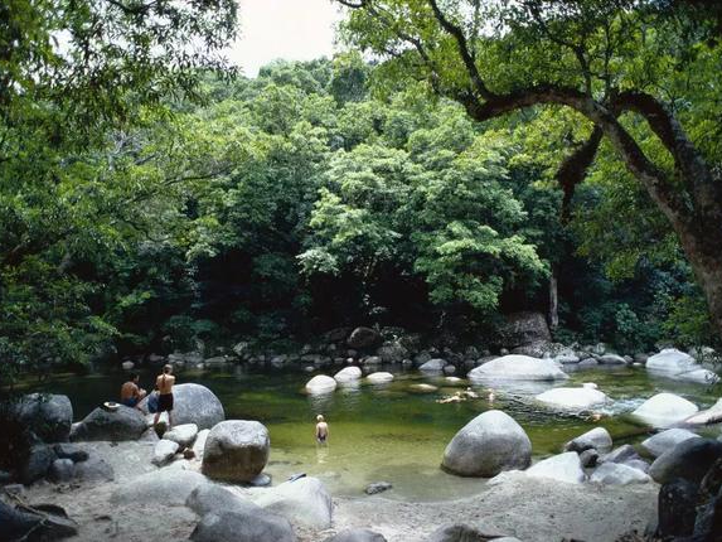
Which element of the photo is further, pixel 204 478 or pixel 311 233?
pixel 311 233

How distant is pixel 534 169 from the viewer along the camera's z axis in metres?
26.7

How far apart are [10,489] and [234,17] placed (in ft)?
24.4

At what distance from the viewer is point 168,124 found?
54.2 feet

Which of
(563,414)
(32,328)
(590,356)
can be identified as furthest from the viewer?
(590,356)

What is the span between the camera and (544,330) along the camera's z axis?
26.9 metres

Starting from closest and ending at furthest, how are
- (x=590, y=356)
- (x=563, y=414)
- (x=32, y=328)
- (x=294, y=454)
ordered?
1. (x=32, y=328)
2. (x=294, y=454)
3. (x=563, y=414)
4. (x=590, y=356)

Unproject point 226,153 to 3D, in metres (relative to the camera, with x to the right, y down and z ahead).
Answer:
(-4.35, -3.80, 17.65)

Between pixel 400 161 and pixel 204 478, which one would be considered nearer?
pixel 204 478

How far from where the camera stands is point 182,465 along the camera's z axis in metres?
9.80

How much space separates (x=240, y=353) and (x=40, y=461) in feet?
60.4

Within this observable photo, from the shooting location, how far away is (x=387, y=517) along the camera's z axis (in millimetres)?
7824

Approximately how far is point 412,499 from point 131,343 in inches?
898

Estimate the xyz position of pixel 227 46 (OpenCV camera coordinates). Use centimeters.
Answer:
(-178, -300, 730)

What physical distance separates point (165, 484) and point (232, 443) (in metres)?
1.54

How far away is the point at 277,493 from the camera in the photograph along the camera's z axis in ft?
26.1

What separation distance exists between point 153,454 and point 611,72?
421 inches

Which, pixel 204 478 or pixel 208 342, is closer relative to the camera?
pixel 204 478

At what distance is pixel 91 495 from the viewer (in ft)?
26.6

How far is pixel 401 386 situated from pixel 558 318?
1316cm

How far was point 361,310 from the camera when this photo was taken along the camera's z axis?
2880 cm

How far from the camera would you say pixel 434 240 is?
24.1m

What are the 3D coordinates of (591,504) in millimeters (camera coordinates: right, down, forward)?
(3242, 3289, 7788)
